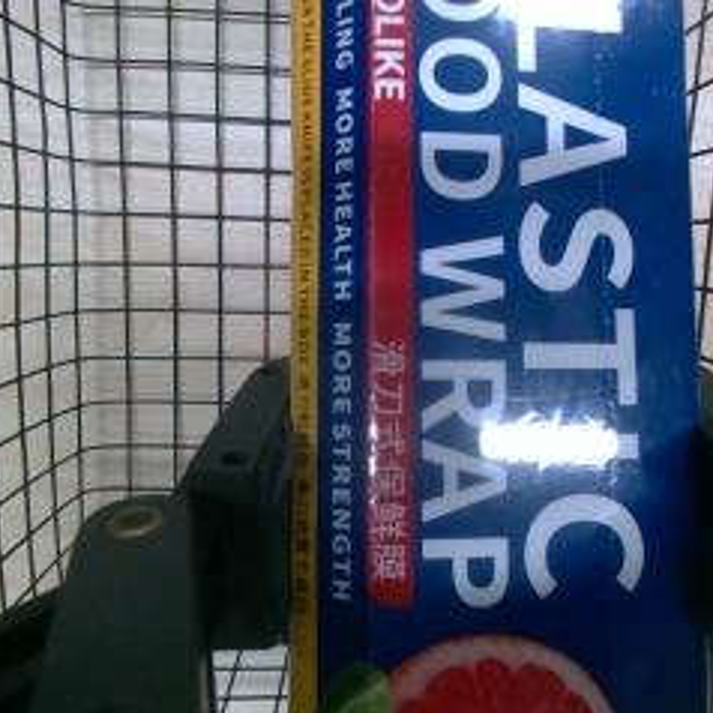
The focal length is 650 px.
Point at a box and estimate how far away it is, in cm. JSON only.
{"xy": [495, 408], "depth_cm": 7.5}
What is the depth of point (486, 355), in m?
0.075
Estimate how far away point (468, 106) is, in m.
0.078
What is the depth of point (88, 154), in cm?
17.2
